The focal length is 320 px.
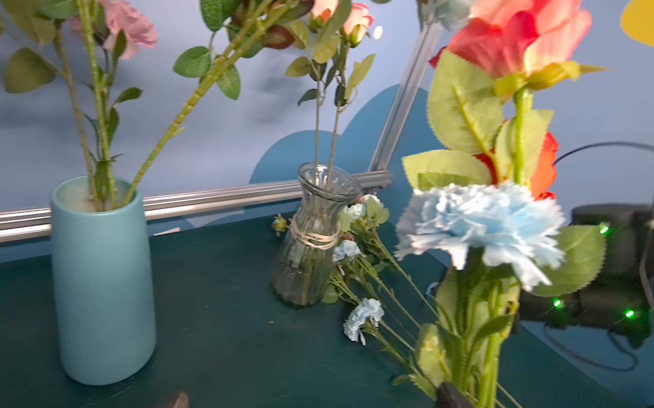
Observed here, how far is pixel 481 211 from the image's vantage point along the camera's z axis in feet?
0.42

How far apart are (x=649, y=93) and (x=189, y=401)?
0.80 metres

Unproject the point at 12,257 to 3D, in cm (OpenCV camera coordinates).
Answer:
(-43.5, 6.9, 41.2)

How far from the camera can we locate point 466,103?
0.19 meters

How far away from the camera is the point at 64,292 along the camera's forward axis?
10.86 inches

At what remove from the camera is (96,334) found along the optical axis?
0.982 ft

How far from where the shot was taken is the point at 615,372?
2.029ft

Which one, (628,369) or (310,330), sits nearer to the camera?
(310,330)

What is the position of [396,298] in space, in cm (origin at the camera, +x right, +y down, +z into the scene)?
(12.9, 16.9, 60.5)

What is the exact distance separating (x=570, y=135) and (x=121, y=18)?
2.368ft

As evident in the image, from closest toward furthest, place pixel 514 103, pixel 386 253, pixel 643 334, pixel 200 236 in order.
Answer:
pixel 514 103, pixel 643 334, pixel 200 236, pixel 386 253

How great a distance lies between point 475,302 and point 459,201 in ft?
0.21

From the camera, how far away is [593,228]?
0.586ft

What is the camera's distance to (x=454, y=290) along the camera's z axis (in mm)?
180

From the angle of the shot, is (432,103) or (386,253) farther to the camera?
(386,253)

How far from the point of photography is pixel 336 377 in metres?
0.44

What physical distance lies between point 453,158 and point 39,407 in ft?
1.44

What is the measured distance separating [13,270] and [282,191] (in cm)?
44.0

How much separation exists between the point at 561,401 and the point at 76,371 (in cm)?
70.3

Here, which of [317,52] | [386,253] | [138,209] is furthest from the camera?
[386,253]

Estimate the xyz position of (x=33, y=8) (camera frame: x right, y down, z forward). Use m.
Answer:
(-0.229, -0.143, 0.237)

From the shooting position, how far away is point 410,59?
30.31 inches

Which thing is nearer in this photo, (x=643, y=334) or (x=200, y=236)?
(x=643, y=334)
